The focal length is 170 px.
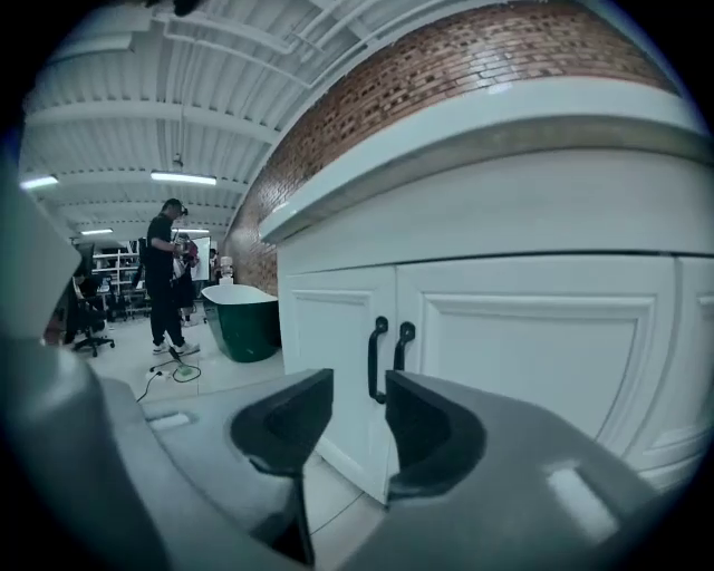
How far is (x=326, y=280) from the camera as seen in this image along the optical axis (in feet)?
0.924

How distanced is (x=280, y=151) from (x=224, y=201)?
319.9 cm

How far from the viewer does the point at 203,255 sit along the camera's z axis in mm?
2590

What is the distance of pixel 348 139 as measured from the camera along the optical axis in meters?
0.869

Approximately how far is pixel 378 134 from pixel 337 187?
0.079 m

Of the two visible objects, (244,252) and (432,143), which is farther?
(244,252)

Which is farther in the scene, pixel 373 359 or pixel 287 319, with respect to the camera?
pixel 287 319

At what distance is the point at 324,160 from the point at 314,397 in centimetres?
136.4

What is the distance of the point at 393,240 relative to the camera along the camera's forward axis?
7.50 inches

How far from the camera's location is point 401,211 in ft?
0.593

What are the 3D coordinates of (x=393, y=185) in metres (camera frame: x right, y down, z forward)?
(0.040, -0.116, 0.179)

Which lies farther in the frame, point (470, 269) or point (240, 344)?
point (240, 344)

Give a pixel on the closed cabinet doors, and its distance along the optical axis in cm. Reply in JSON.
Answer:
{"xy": [508, 334], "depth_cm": 11.3}

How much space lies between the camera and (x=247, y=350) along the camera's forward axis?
3.984 ft

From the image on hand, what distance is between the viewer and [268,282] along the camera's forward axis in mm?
1757

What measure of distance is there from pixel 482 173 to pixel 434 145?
51 millimetres

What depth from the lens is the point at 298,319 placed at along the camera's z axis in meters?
0.353

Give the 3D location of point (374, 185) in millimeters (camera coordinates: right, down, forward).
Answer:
(18, -118, 183)
